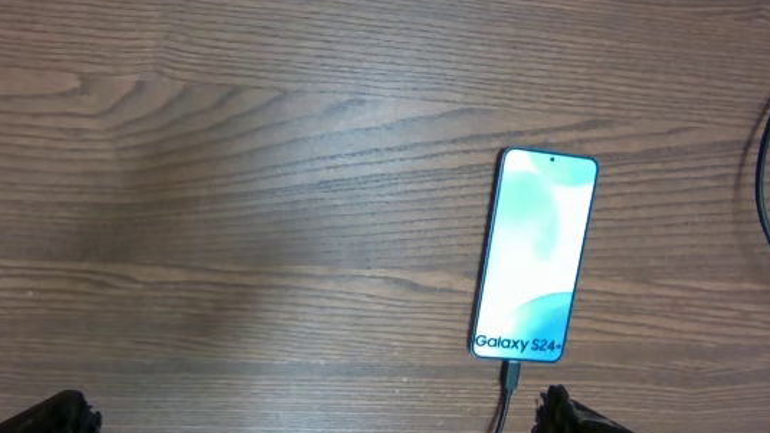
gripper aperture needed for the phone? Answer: 7.4 centimeters.
